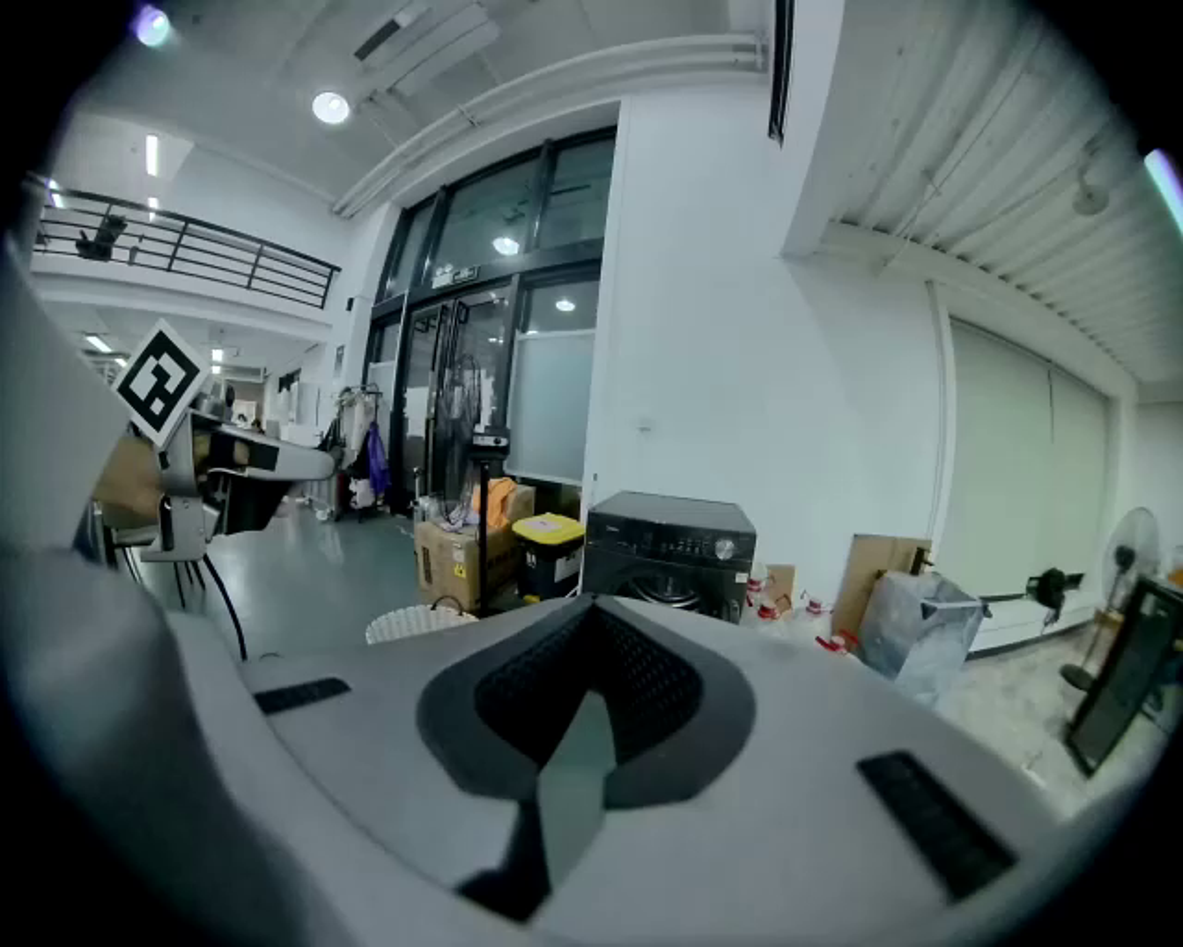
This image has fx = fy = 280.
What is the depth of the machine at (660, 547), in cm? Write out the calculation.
Actual size ≈ 58.0 cm
Edge pixels: (586, 532), (751, 566)
Apparent size = √((751 − 586)² + (566 − 532)²) = 168 px
Distance = focal length × actual size ÷ apparent size = 280 × 58.0 ÷ 168 = 96.7 cm
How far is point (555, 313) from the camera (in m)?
2.257
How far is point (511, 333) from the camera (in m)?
2.276
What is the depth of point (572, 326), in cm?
219.6
